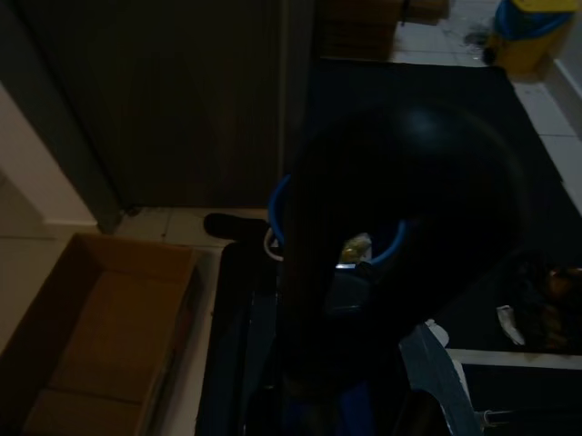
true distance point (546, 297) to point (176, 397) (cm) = 83
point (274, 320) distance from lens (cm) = 7
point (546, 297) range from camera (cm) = 82
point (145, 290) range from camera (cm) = 86
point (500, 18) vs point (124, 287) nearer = point (124, 287)
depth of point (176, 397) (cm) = 75
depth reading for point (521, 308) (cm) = 82
